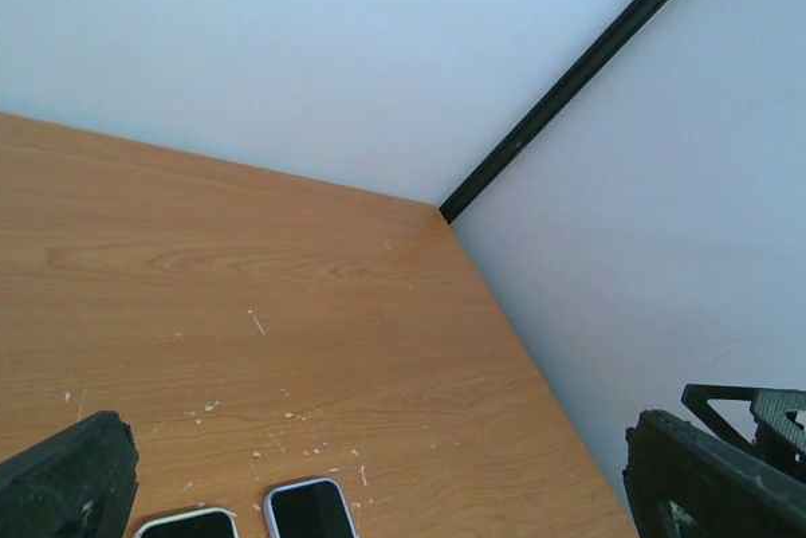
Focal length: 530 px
[INFO] sideways move to the phone @ (313, 534): left 5.4 cm
[INFO] remaining end effector advance to the phone @ (313, 534): 22.6 cm
[INFO] gripper-frame up/down to the phone @ (313, 534): down 32.9 cm
